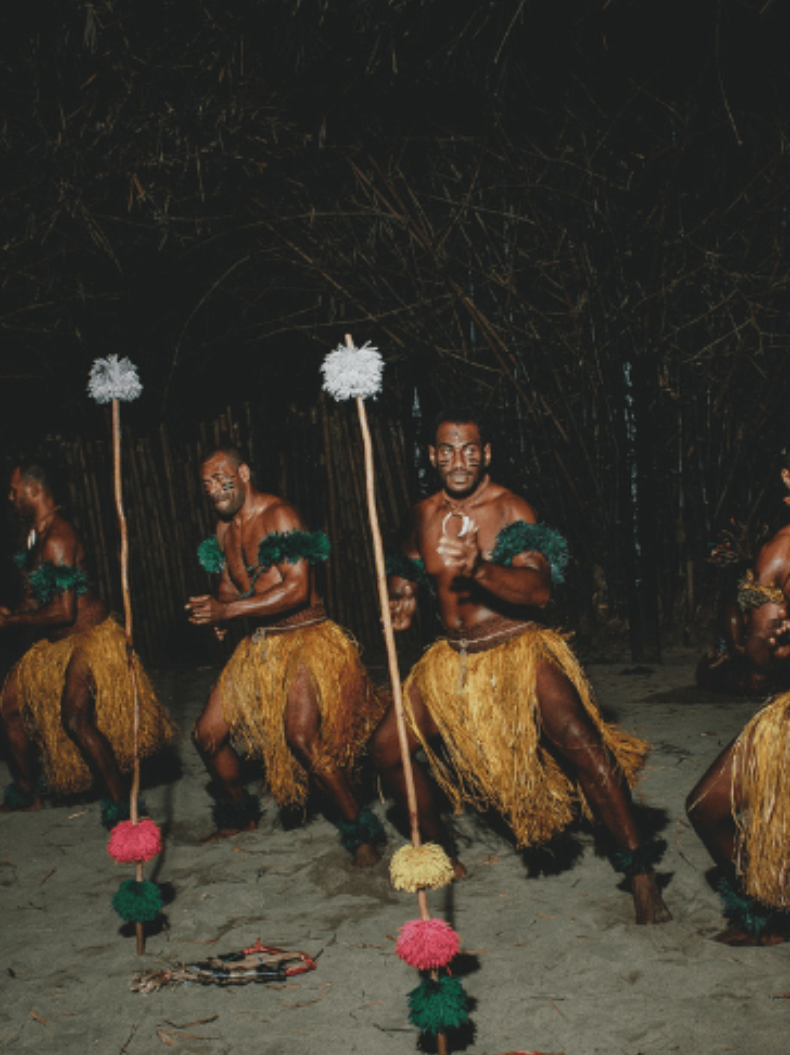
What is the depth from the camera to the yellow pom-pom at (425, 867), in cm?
259.0
